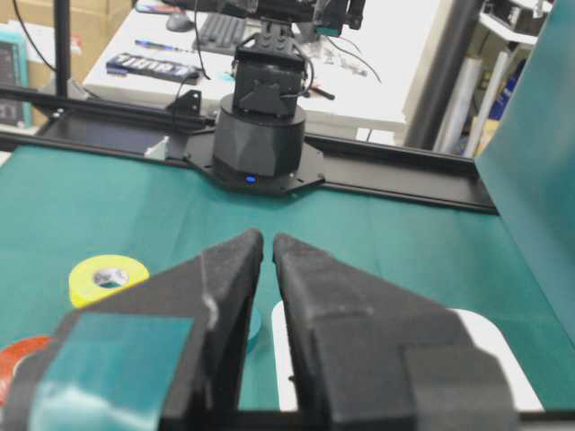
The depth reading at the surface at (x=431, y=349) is 80 millimetres.
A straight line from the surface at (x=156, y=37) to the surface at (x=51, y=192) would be 755 millimetres long.
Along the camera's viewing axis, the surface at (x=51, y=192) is 710 millimetres out.
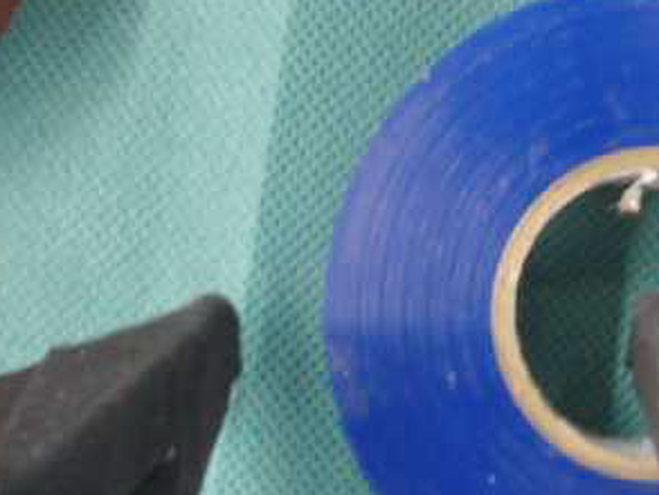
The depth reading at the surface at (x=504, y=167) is 159 millimetres.
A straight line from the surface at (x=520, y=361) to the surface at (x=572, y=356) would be 20 millimetres long.
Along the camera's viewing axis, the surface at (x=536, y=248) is 177 millimetres out.
